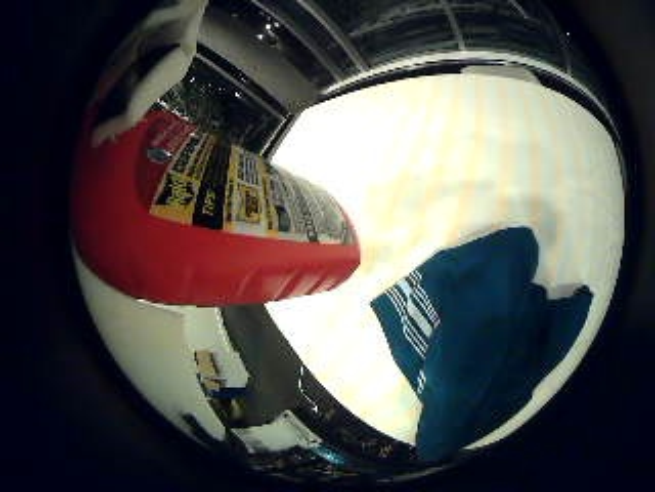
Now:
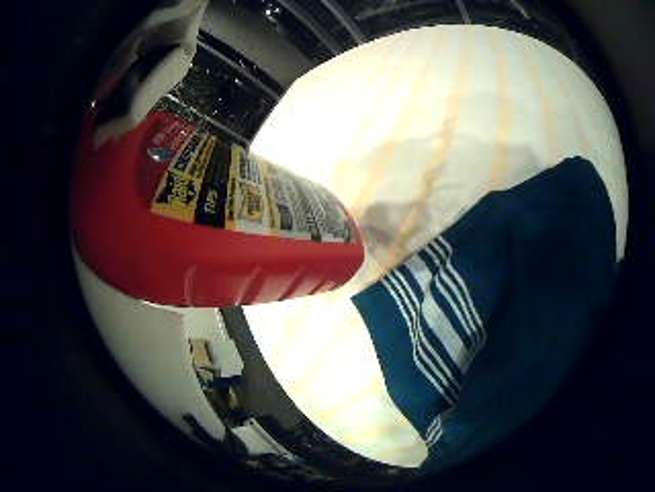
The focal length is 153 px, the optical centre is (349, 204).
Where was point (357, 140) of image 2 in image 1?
[366, 197]
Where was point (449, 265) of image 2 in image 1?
[419, 286]
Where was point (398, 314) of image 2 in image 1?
[395, 311]
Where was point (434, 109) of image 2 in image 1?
[422, 179]
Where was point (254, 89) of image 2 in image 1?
[255, 105]
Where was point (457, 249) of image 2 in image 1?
[424, 277]
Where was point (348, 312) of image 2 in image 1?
[366, 313]
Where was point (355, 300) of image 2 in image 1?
[371, 304]
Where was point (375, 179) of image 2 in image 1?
[380, 230]
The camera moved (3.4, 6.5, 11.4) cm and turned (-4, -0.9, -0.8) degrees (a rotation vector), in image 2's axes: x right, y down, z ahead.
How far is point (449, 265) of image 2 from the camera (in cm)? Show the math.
Match in image 1: (419, 286)
Lens distortion: too large to triangulate
Depth by eye ≈ 9.5 cm
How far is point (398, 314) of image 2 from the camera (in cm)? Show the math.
Match in image 1: (395, 311)
Lens distortion: too large to triangulate
Depth by eye ≈ 11.2 cm
